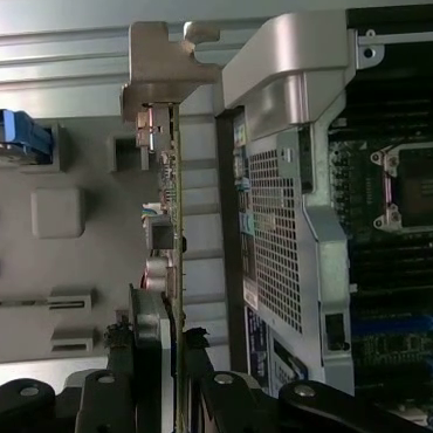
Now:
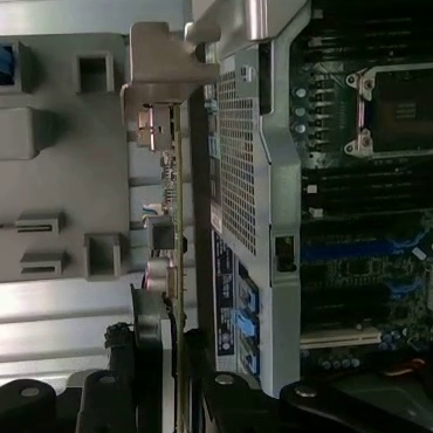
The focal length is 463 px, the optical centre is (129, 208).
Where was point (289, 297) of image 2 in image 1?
[342, 377]
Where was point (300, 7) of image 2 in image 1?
[336, 94]
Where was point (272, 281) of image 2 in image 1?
[323, 360]
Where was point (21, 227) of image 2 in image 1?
[53, 304]
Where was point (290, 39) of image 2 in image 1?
[328, 122]
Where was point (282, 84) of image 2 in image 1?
[322, 165]
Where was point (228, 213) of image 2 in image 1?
[265, 289]
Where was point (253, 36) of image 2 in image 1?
[293, 121]
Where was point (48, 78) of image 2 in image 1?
[83, 158]
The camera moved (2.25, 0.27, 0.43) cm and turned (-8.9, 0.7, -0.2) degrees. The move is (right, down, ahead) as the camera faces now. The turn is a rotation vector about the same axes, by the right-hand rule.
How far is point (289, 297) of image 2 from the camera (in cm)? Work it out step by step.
In image 1: (342, 377)
Lens distortion: small
Corrected for the turn = (342, 377) rotated by (8.9, -0.7, 0.2) degrees = (326, 299)
Parallax in x = 326 - 289 = 37 px
Pixels from centre = 326 - 129 = 197 px
Depth = (focal length · move right - pixels from centre · move ahead) / parallax = (463 · 2.25 - 197 · 0.43) / 37 = (1041.75 - 84.71) / 37 = 957.04 / 37 = 25.9 cm
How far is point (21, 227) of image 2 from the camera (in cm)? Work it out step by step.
In image 1: (53, 304)
Lens distortion: small
Corrected for the turn = (53, 304) rotated by (8.9, -0.7, 0.2) degrees = (49, 231)
Parallax in x = 49 - 21 = 28 px
Pixels from centre = 49 - 129 = -80 px
Depth = (focal length · move right - pixels from centre · move ahead) / parallax = (463 · 2.25 - (-80) · 0.43) / 28 = (1041.75 - (-34.4)) / 28 = 1076.15 / 28 = 38.4 cm
